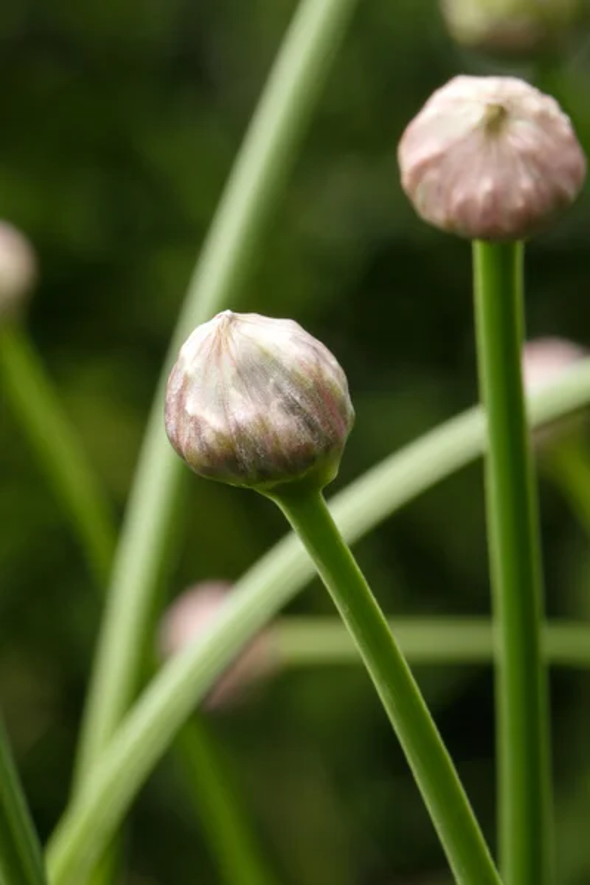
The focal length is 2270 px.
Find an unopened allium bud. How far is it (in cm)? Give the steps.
Pixel: (490, 158)
Edge pixels: (398, 152), (584, 165)
Apparent size = sqrt((584 - 398)**2 + (165 - 152)**2) = 186 px
Real size ~ 1.5 cm
Depth = focal length * real size / apparent size = 2270 * 1.5 / 186 = 18.3 cm
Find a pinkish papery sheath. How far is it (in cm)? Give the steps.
Pixel: (258, 403)
Edge pixels: (176, 365), (344, 444)
Apparent size = sqrt((344 - 176)**2 + (444 - 365)**2) = 186 px
Real size ~ 1.3 cm
Depth = focal length * real size / apparent size = 2270 * 1.3 / 186 = 15.9 cm
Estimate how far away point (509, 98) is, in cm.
17.9
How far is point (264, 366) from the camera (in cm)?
16.3
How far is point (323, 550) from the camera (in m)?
0.163
